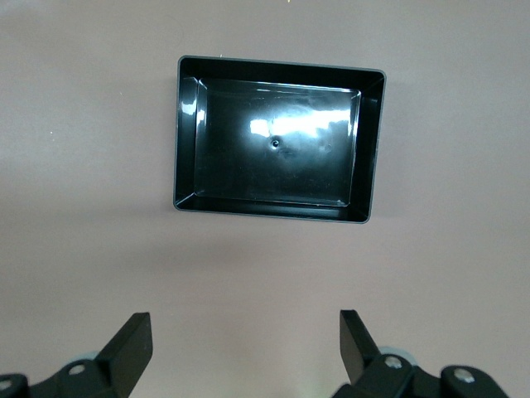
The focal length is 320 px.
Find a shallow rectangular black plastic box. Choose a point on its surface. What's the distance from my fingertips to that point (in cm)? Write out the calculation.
Where the fingertips would meet: pixel (245, 317), depth: about 16.4 cm
Shallow rectangular black plastic box: pixel (277, 138), depth: about 59.9 cm
Forward = object depth - fingertip depth = 59.9 - 16.4 = 43.5 cm
Right of the fingertips: about 2.9 cm
Down from the fingertips: about -17.4 cm
Distance = sqrt(forward^2 + right^2 + down^2) = sqrt(43.5^2 + 2.9^2 + (-17.4)^2) = 46.9 cm
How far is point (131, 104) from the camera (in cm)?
59.2
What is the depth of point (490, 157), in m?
0.594
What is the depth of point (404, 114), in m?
0.587
